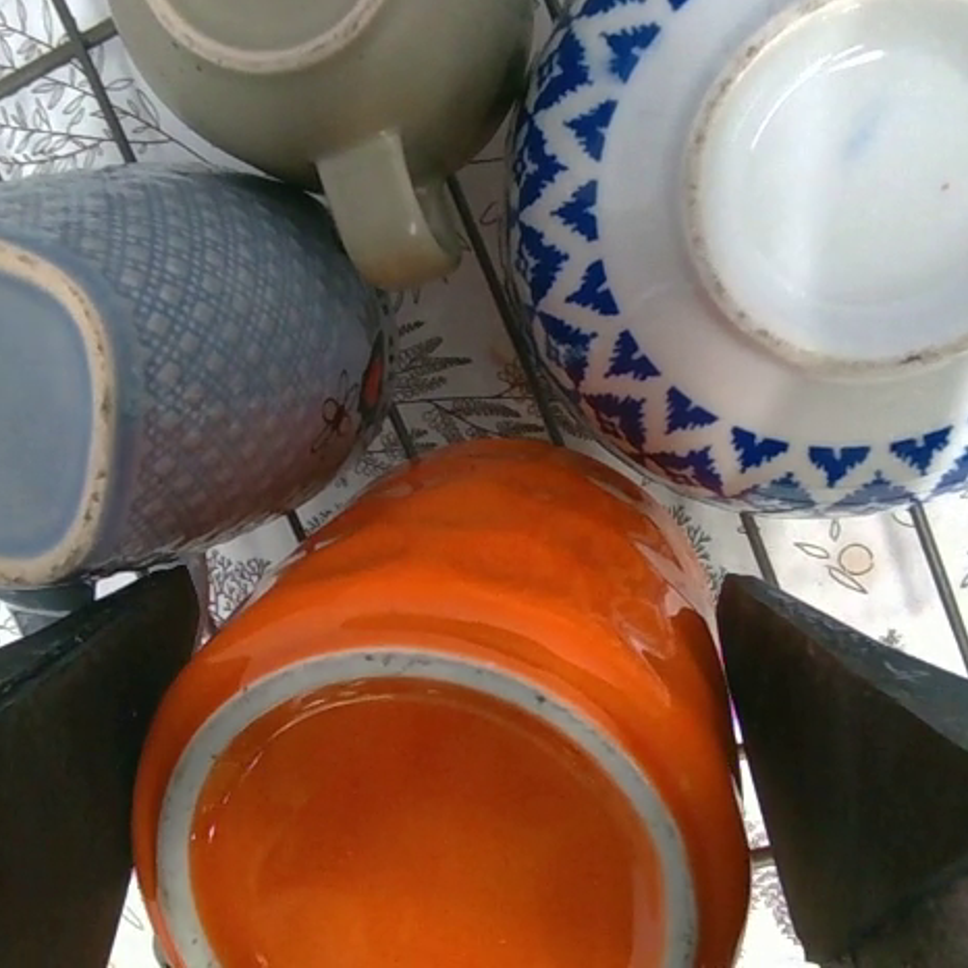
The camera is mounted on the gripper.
To group a napkin with the blue-and-white patterned bowl located at (861,173), which side of the photo, left or right, should it be placed on? Answer: right
If a box is put right beside the grey-blue cup located at (90,339) on its left-hand side in the picture, is it horizontally closer to the orange mug than the grey-blue cup located at (90,339) is? Answer: no
Measuring how far the grey-blue cup located at (90,339) is from the beige cup located at (341,73), with the tape's end hooked on the grey-blue cup located at (90,339), which way does the tape run across the photo: right or left? Answer: right
